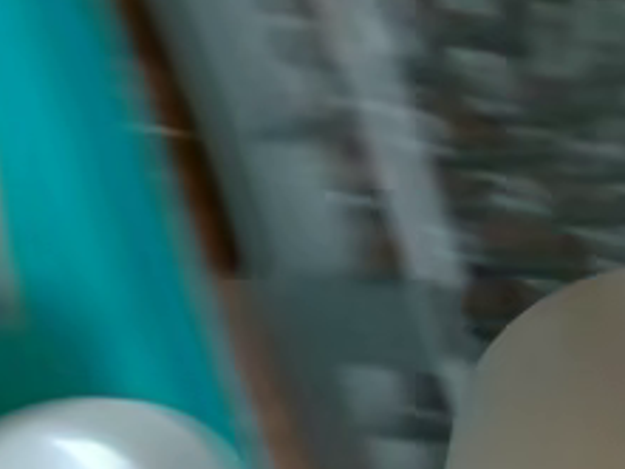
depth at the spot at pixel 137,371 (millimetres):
329
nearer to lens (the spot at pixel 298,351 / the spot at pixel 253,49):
spot at pixel 253,49
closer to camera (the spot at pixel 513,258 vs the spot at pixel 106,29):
spot at pixel 106,29
